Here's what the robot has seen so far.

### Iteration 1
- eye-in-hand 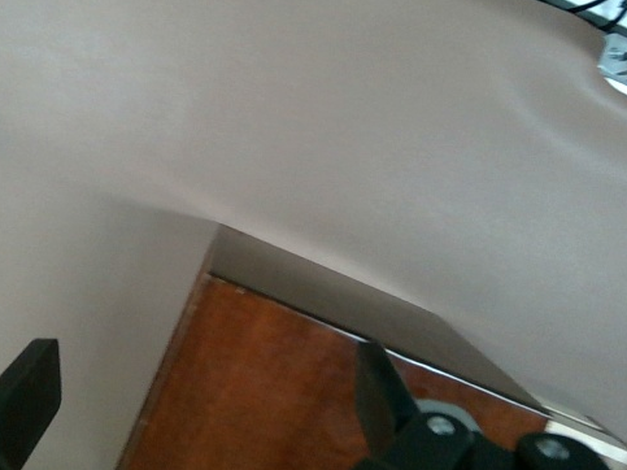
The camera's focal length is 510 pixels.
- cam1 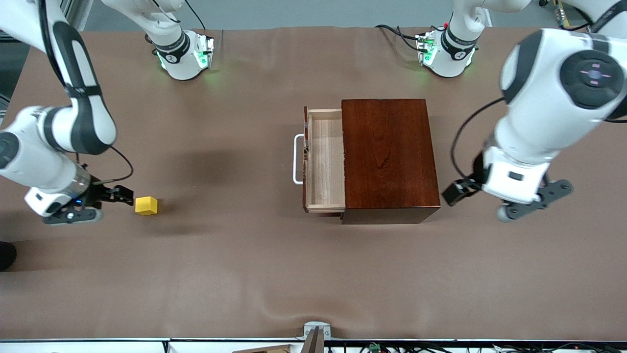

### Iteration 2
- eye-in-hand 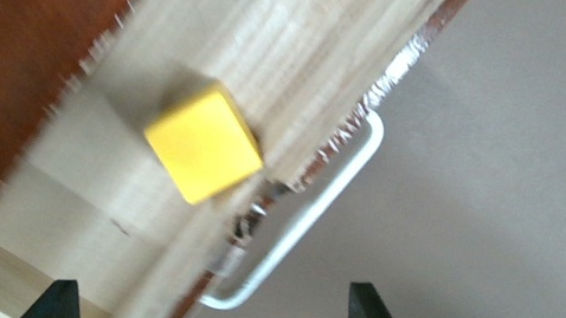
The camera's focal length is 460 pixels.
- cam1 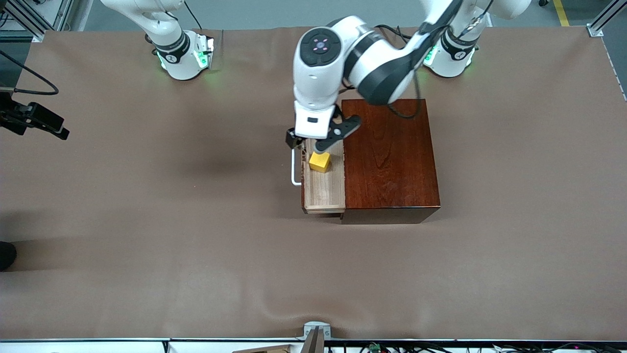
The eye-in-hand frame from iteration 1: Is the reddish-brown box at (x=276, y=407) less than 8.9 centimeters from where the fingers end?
No.
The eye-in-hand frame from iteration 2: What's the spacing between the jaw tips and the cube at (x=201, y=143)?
11.1 centimeters.
